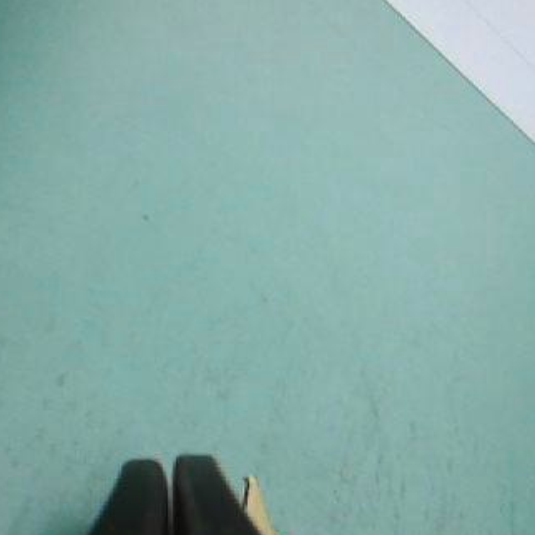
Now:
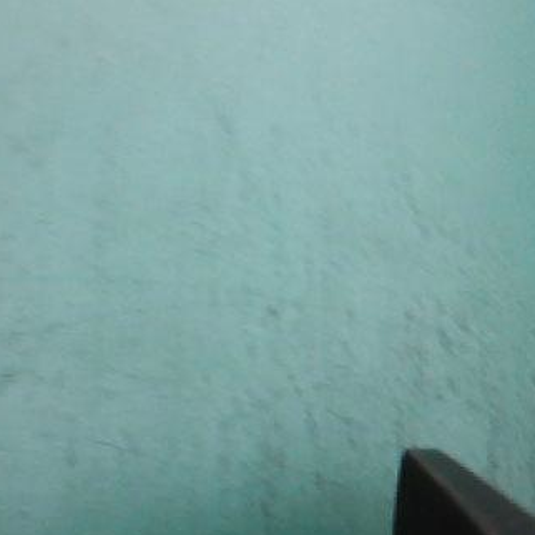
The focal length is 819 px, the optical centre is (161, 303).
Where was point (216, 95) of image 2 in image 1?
[374, 381]
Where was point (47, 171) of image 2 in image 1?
[228, 406]
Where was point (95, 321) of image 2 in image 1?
out of view
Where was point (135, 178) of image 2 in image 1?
[294, 433]
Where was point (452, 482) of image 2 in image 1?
on the gripper
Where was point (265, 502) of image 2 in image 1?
out of view
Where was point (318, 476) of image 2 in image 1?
out of view
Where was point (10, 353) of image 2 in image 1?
out of view
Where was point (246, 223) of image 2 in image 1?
[373, 503]
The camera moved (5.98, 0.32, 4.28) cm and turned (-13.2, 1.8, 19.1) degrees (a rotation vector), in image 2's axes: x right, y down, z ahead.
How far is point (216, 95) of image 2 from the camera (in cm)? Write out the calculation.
Same point in image 1: (374, 381)
Lens distortion: small
Without the rotation = (374, 381) rotated by (13.2, -1.8, -19.1) degrees = (332, 124)
Shift in x = 332 - 216 = 116 px
Pixels from centre = 332 - 161 = 171 px
Depth = (focal length * move right - pixels from centre * move ahead) / shift = (819 * 5.98 - 171 * 4.28) / 116 = (4897.62 - 731.88) / 116 = 4165.74 / 116 = 35.9 cm
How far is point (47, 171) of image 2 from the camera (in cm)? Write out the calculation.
Same point in image 1: (228, 406)
Lens distortion: small
Without the rotation = (228, 406) rotated by (13.2, -1.8, -19.1) degrees = (201, 197)
Shift in x = 201 - 47 = 154 px
Pixels from centre = 201 - 161 = 40 px
Depth = (focal length * move right - pixels from centre * move ahead) / shift = (819 * 5.98 - 40 * 4.28) / 154 = (4897.62 - 171.2) / 154 = 4726.42 / 154 = 30.7 cm
